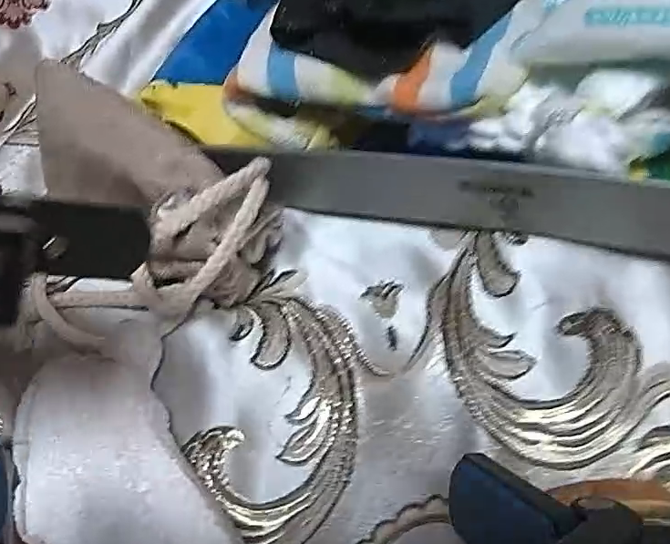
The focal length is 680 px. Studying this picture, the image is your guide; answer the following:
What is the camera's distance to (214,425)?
0.203m

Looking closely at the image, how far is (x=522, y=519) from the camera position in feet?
0.334

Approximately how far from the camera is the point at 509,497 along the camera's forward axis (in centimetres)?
10.8

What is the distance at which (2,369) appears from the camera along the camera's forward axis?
23.2 cm

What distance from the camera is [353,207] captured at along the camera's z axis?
9.73 inches

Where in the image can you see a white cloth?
(118,480)

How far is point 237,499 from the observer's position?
0.184m

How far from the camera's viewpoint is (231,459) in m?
0.194
